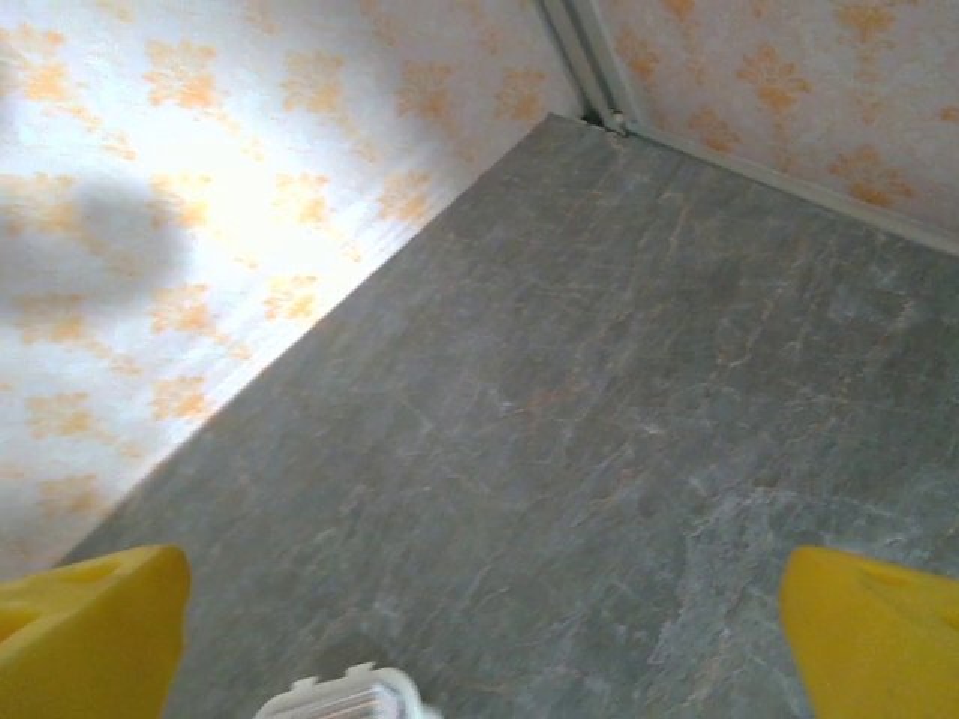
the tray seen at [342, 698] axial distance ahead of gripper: 9.8 cm
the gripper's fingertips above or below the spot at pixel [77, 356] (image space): below
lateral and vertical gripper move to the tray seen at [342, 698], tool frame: 6.5 cm to the left / 18.0 cm down
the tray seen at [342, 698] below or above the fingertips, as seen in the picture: below
